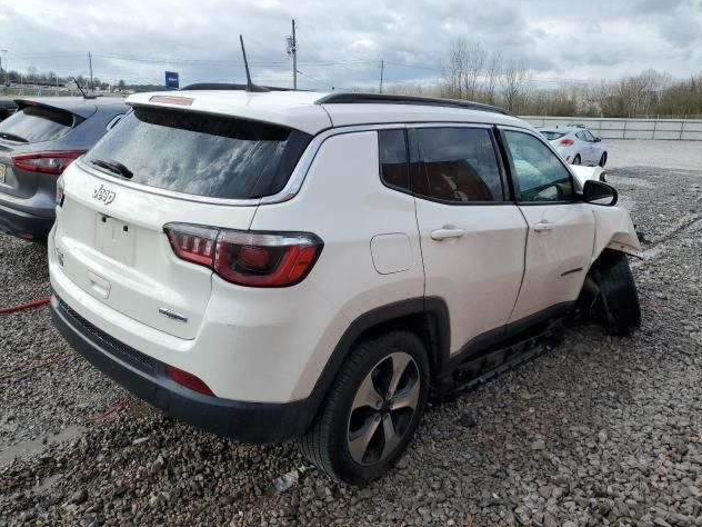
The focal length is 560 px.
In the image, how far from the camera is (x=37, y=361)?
12.4 feet

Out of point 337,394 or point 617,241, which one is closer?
point 337,394

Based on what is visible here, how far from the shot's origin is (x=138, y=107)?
9.27 ft

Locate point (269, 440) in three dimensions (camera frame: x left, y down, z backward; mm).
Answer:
(327, 711, -2228)

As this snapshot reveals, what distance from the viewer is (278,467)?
9.24 ft

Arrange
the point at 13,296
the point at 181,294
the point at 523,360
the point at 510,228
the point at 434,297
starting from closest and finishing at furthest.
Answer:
the point at 181,294 → the point at 434,297 → the point at 510,228 → the point at 523,360 → the point at 13,296

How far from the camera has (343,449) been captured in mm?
2471

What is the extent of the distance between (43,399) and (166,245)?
6.07 ft

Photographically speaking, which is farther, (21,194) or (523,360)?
(21,194)

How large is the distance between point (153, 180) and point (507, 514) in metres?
2.21

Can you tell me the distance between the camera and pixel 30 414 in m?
3.20

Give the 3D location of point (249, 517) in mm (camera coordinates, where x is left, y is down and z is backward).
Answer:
(455, 1136, -2485)

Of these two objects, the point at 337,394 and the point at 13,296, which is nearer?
the point at 337,394

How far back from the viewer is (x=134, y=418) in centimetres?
315

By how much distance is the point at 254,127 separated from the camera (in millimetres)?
2289

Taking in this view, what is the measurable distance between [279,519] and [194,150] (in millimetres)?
1669

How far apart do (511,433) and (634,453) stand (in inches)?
26.0

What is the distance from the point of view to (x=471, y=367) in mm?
3427

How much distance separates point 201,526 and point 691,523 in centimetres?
222

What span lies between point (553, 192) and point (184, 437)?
279 cm

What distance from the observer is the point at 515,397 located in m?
3.62

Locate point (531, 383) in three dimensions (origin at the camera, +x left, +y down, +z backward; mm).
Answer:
(-1240, 820, -3812)

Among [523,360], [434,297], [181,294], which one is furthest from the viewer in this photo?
[523,360]
